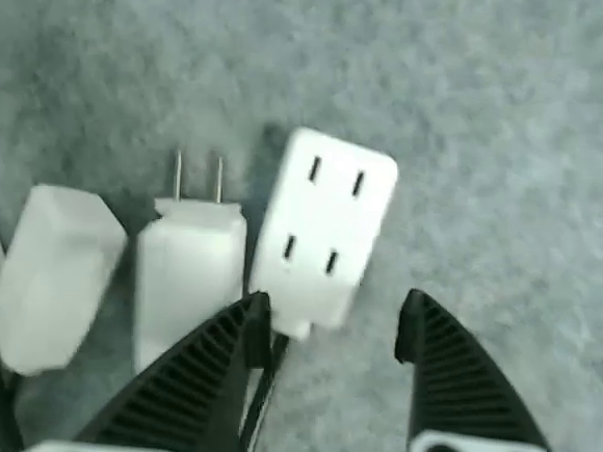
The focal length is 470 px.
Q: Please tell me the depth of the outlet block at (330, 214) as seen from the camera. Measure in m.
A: It's 0.126 m away.
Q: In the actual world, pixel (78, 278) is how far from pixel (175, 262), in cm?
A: Best guess: 3.1 cm.
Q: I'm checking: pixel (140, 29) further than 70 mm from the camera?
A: Yes.
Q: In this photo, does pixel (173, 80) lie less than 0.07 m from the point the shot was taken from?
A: No.
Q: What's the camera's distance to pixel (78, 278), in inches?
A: Pixel (78, 278) sits about 5.4 in away.
